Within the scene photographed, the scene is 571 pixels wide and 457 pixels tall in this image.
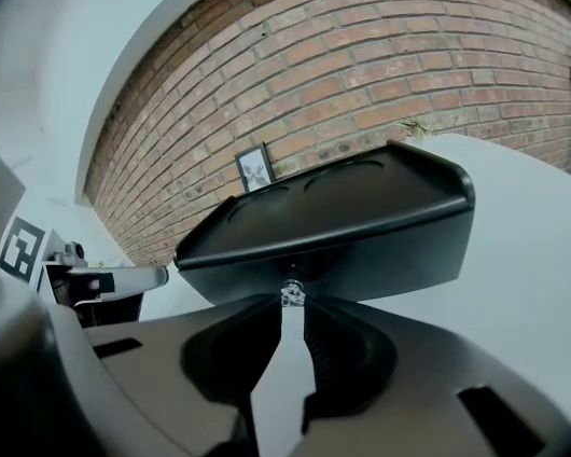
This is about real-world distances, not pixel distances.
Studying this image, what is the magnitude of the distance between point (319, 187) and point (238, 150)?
44.4 cm

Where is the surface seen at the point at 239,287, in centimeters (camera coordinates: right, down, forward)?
(-4.2, 5.4, 14.3)

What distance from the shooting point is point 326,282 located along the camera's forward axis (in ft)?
0.41

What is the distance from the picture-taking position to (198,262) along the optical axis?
145 mm

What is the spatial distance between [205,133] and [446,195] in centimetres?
62.7

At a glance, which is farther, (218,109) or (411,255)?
(218,109)

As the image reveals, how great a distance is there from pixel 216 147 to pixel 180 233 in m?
0.54

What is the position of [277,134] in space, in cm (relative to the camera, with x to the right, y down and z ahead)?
(-2.7, -27.7, 43.4)

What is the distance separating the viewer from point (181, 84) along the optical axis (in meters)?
0.38

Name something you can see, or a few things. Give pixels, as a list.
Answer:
- small metal knob (291, 292)

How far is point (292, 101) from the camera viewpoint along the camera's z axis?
0.37 m

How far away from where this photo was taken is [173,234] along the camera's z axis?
0.82 m

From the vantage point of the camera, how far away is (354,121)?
0.36m

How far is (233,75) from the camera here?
0.35 m

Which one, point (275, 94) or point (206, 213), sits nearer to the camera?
point (275, 94)

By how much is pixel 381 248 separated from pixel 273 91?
0.48 metres

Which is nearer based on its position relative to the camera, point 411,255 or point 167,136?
point 411,255

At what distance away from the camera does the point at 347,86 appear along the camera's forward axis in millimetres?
317
